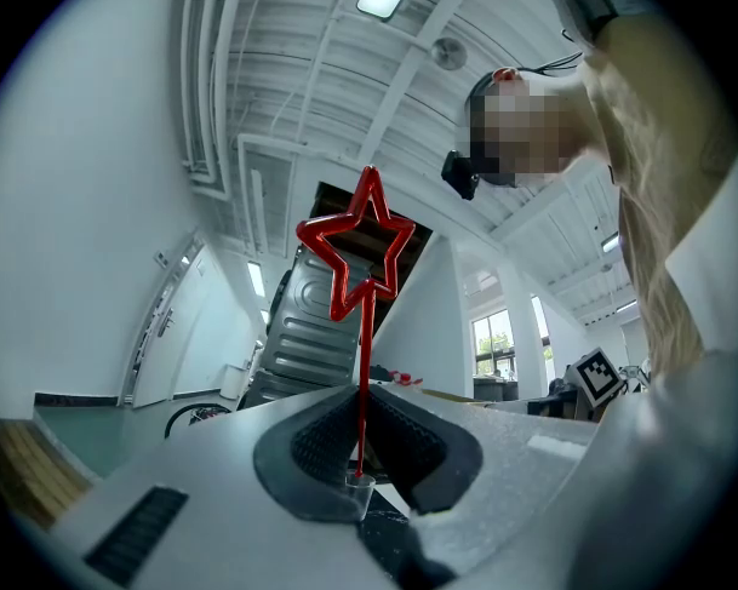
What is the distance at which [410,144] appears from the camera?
1.28 metres

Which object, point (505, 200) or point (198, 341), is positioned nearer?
point (505, 200)

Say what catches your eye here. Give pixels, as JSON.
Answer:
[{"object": "star stick", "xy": [356, 253]}]

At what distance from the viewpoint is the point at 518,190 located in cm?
141.0

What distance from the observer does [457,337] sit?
4.477 feet

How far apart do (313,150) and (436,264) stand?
5.174 feet

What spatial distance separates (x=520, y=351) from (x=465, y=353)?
0.83 m

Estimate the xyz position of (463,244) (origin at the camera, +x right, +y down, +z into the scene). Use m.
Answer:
(1.037, -0.557, 1.843)

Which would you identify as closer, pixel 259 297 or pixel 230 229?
pixel 230 229

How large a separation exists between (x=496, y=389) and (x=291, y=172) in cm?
270.0

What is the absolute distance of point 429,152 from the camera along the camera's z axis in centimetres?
130.8

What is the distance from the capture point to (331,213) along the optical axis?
1768 millimetres

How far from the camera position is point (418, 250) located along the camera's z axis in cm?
202.5

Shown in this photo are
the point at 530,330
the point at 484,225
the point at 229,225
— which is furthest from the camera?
the point at 229,225

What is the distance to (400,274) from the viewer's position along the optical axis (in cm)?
223.0

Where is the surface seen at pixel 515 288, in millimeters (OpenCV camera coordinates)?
(1662, -67, 1762)

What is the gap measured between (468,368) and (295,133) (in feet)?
7.78

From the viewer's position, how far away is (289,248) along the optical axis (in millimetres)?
2289
